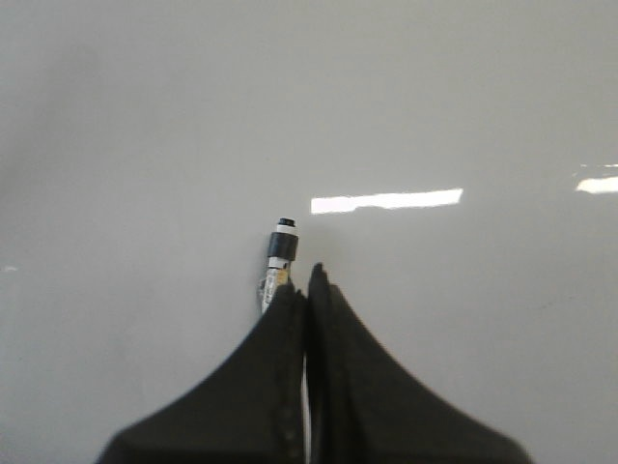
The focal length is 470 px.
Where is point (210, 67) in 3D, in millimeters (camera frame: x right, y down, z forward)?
(-90, -131, 433)

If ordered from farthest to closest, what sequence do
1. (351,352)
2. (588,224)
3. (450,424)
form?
1. (588,224)
2. (351,352)
3. (450,424)

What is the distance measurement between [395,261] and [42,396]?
31.7 cm

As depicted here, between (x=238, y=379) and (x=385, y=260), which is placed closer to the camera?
(x=238, y=379)

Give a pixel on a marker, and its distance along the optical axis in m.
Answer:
(280, 252), 0.395 m

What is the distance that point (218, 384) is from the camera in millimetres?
76

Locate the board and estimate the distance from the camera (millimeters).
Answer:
(146, 146), 421 millimeters

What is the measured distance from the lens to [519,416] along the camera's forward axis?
1.362ft

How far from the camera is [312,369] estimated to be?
107mm

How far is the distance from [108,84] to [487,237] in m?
0.367

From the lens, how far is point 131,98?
42.4cm

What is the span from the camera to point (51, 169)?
0.413 m

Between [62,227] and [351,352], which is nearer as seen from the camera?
[351,352]

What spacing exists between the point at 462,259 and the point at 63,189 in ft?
1.170

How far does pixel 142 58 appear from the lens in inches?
16.85

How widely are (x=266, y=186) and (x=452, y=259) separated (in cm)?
18.1

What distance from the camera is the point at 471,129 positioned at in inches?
17.59

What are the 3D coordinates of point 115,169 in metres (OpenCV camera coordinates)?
(-0.170, -0.036, 0.417)

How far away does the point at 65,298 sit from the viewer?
403 millimetres
